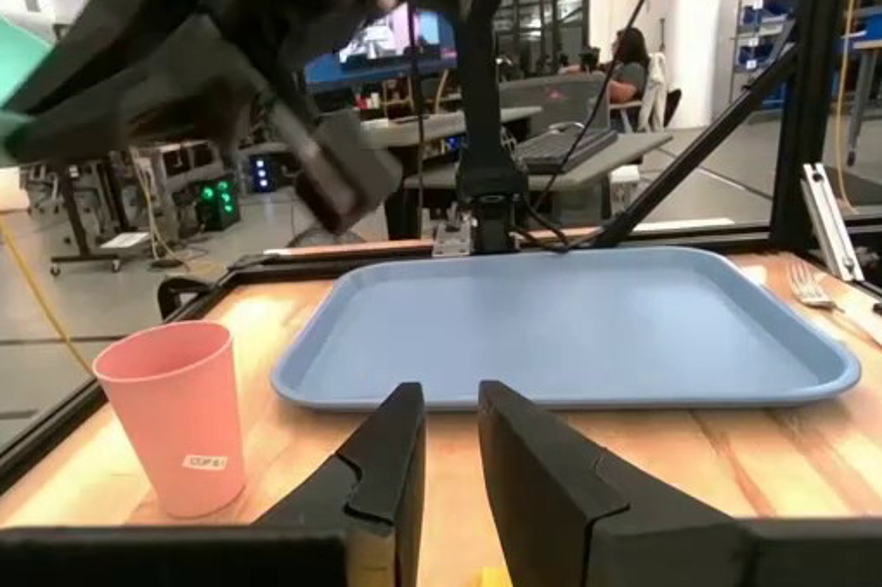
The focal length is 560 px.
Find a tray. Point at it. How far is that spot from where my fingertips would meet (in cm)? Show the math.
Where the fingertips would meet: pixel (444, 401), depth ≈ 11.0 cm
Tray: pixel (609, 329), depth ≈ 53.7 cm
Forward = object depth - fingertip depth = 53.7 - 11.0 = 42.7 cm
Right of the fingertips ≈ 19.7 cm
Down from the fingertips ≈ 0.6 cm
Straight-line distance = √(forward² + right² + down²) = √(42.7² + 19.7² + 0.6²) = 47.0 cm
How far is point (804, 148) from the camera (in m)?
0.656
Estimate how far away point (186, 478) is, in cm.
34.7
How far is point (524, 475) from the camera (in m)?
0.078
